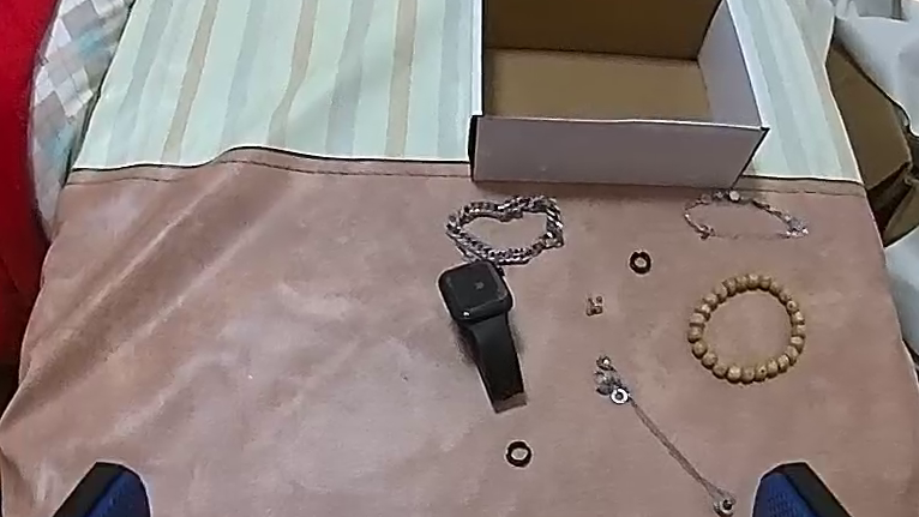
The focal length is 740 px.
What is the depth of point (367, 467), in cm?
39.0
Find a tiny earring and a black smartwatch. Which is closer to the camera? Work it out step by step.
Tiny earring: pixel (594, 302), depth ≈ 42.9 cm
Black smartwatch: pixel (484, 320), depth ≈ 38.3 cm
Compare the depths: 38.3 < 42.9
Answer: black smartwatch
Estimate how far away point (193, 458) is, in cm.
38.7
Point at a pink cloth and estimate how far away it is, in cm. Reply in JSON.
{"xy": [262, 398], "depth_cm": 40.5}
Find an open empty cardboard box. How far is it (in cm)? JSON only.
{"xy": [610, 92], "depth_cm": 50.6}
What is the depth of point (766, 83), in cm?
51.8
